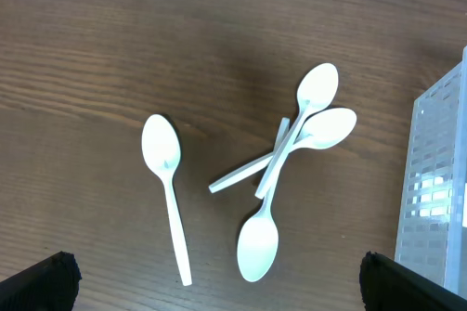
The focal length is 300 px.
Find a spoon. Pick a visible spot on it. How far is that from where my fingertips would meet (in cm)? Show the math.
Where the fingertips would meet: pixel (212, 270), depth ~ 9.5 cm
Spoon: pixel (161, 147), depth ~ 30.3 cm
Forward = object depth - fingertip depth = 30.3 - 9.5 = 20.8 cm
Right of the fingertips ~ -5.3 cm
Down from the fingertips ~ -5.0 cm
Total distance = sqrt(forward**2 + right**2 + down**2) = sqrt(20.8**2 + (-5.3)**2 + (-5.0)**2) = 22.0 cm
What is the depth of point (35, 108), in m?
0.323
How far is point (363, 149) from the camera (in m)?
0.315
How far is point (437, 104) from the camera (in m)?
0.279
